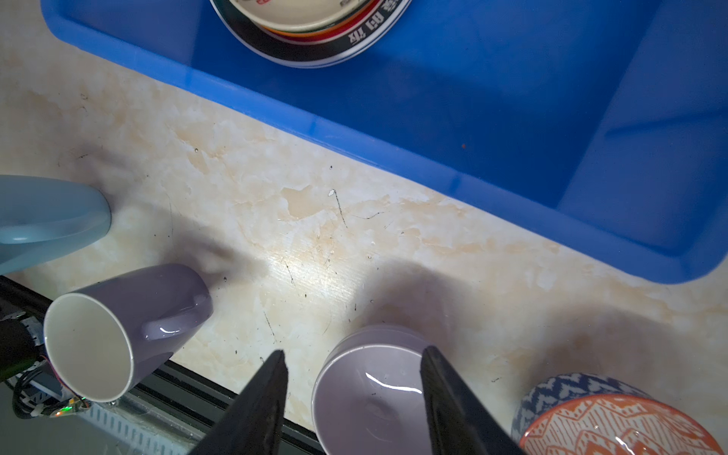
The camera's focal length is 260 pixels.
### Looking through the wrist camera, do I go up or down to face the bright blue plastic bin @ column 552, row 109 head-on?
Up

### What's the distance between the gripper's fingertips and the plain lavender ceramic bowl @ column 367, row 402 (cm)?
Approximately 18.0 centimetres

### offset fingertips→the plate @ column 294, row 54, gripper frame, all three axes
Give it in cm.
Left by 4.3 centimetres, up by 10.3 centimetres, forward by 16.2 centimetres

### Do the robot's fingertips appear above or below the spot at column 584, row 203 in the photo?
Below

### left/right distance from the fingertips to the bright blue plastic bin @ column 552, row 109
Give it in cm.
Right by 14.9 centimetres

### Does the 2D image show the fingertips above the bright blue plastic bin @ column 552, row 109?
No

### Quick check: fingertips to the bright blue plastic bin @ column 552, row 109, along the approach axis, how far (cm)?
Approximately 13.9 centimetres

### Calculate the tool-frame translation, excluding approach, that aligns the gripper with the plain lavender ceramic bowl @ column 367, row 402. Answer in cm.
Right by 1.4 centimetres, down by 16.2 centimetres

